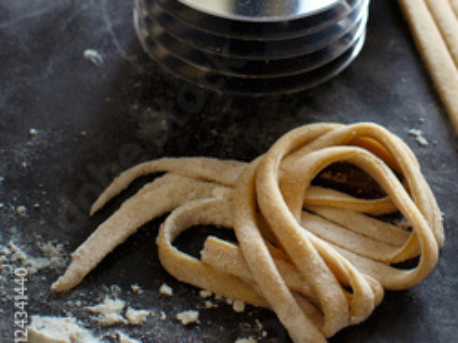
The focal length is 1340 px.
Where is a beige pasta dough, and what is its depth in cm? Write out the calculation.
Pixel: (287, 227)
Edge pixels: (97, 230), (440, 230)
Apparent size = 440 − 97 = 343 px
Real size ≈ 8.9 cm
Distance from the camera = focal length × real size ÷ apparent size = 1340 × 8.9 ÷ 343 = 34.8 cm
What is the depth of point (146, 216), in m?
0.35
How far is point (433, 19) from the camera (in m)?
0.41
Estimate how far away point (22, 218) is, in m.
0.35
